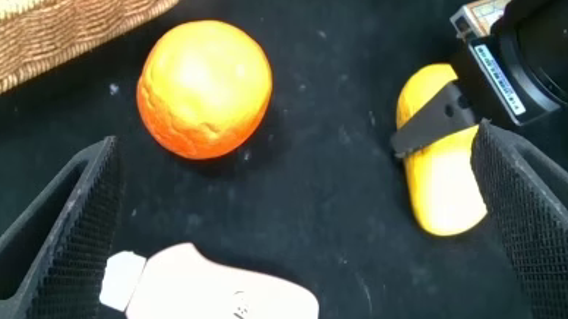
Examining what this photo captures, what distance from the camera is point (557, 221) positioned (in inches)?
3.70

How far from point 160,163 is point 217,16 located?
0.117 m

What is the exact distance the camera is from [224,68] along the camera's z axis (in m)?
0.237

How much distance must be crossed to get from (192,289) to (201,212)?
2.16 inches

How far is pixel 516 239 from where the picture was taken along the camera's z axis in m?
0.109

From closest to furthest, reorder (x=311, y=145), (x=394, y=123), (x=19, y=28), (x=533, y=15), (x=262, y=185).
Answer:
(x=19, y=28) → (x=533, y=15) → (x=262, y=185) → (x=311, y=145) → (x=394, y=123)

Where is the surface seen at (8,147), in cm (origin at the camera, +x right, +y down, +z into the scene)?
(-15.2, -0.7, 25.1)

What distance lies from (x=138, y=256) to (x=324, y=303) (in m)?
0.115

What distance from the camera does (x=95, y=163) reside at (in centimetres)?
10.1

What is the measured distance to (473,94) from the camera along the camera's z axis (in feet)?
0.832

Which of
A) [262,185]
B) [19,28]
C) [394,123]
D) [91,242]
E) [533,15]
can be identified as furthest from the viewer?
[394,123]

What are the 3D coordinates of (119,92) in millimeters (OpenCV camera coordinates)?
(-101, -41, 284)

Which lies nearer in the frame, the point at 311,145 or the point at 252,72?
the point at 252,72

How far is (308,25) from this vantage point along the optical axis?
0.354 metres

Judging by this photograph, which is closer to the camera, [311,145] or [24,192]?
[24,192]

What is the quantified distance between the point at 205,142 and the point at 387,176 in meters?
0.143

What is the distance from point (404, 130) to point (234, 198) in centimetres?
11.8

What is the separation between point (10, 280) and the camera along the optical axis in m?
0.076

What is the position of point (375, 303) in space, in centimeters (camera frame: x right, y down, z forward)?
(5.6, 8.9, 29.5)

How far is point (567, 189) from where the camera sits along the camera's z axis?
0.330 ft

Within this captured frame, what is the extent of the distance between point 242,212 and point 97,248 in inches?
7.41

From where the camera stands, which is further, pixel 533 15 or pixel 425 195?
pixel 425 195

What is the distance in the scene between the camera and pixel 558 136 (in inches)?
15.92
